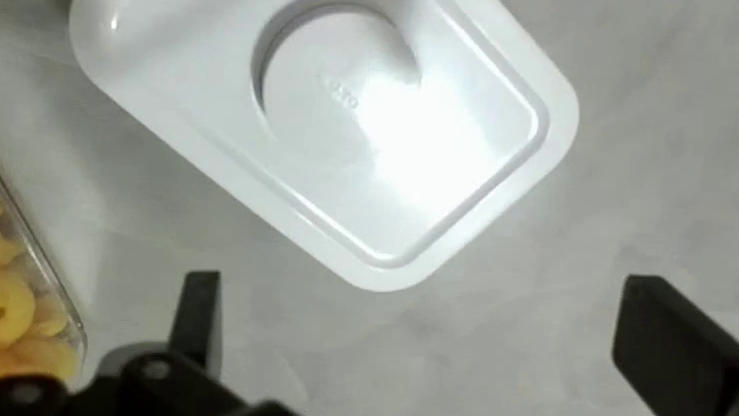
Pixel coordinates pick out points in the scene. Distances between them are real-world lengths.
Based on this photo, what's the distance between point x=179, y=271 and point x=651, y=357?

206 mm

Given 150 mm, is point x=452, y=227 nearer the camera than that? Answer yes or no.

No

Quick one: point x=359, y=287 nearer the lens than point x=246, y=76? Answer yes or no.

No

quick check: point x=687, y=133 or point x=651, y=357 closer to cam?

Point x=651, y=357

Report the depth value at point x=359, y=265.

318 mm

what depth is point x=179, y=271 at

306 mm

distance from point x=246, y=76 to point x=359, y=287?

109 mm

